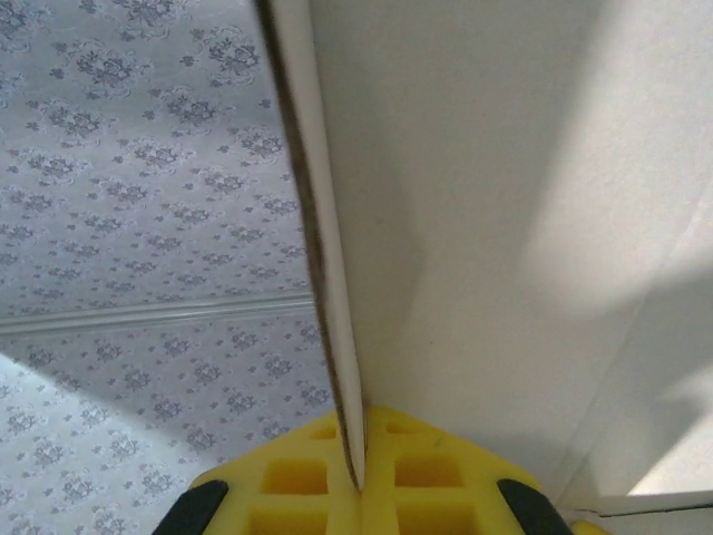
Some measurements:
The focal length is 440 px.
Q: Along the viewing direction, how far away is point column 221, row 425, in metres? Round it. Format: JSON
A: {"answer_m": 0.74}
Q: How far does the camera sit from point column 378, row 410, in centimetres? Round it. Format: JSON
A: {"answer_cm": 9}
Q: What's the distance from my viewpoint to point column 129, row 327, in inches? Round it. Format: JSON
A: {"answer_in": 33}
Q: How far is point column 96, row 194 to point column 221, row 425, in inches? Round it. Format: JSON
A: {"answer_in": 16}
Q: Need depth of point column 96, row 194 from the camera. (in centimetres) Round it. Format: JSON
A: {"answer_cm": 57}
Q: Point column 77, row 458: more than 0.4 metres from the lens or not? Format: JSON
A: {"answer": true}
